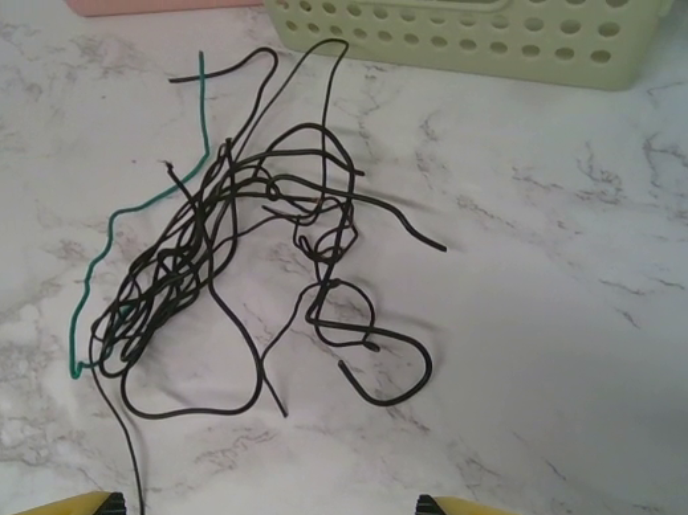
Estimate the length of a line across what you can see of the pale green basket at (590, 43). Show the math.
Real size ≈ 18.8 cm
Edges: (284, 43), (650, 43)
Size in the image = 650 − 284 = 366 px
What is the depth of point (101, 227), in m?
0.337
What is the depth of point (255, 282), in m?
0.282
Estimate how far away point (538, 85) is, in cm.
26.2
